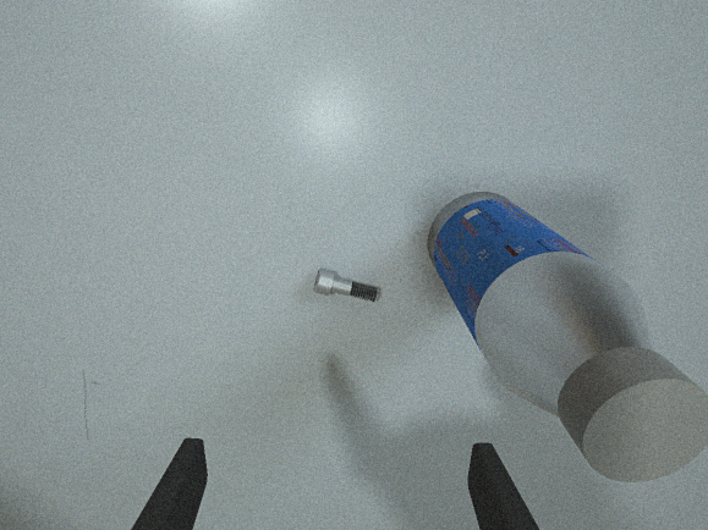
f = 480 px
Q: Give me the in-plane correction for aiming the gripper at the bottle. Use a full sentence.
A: To center the bottle on the tool axis, the gripper moves 6.0 cm right and 2.6 cm up.
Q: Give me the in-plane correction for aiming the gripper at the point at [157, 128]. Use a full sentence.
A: To center the point at [157, 128] on the tool axis, the gripper moves 8.1 cm left and 6.6 cm up.
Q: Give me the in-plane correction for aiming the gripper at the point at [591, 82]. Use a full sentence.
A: To center the point at [591, 82] on the tool axis, the gripper moves 10.9 cm right and 8.5 cm up.
